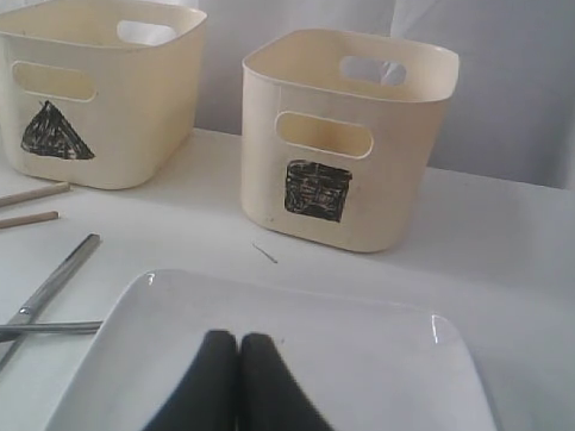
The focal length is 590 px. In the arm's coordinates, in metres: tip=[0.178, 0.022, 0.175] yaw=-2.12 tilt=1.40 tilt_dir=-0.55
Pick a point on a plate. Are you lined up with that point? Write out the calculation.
Plate: at (386, 369)
Going straight down, the gripper lands: below the picture
Gap right in the picture ≈ 0.106 m
Gap up in the picture ≈ 0.191 m
Picture right, in the arm's axes = (cos(yaw), sin(yaw)) = (cos(-2.12), sin(-2.12)) = (-0.522, -0.853)
Picture up, in the arm's axes = (-sin(yaw), cos(yaw)) = (0.853, -0.522)
Move = gap right × picture right + gap up × picture up = 0.106 × (-0.522, -0.853) + 0.191 × (0.853, -0.522) = (0.108, -0.190) m
New position = tip + move = (0.178, 0.022) + (0.108, -0.190) = (0.286, -0.168) m
Length of the move = √(0.108² + (-0.190)²) = 0.219 m
Lined up (within 0.02 m)? 0.219 ≥ 0.02, so no
